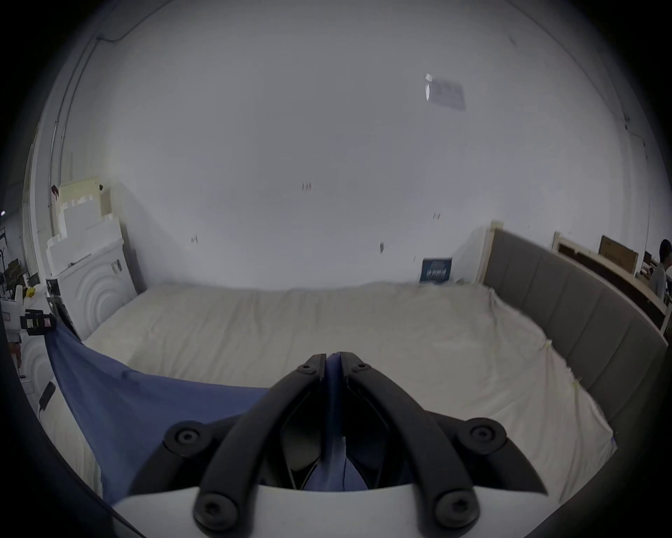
checking depth order, the surface at (239, 105) or the surface at (500, 209) nearer the camera? -> surface at (239, 105)
From this vantage point, how far off is the surface at (446, 235) in cm? Round it. Number only. -> 90
Find the distance between the surface at (356, 199) and the camera. I need it in cm. Round it. Number only. -> 84
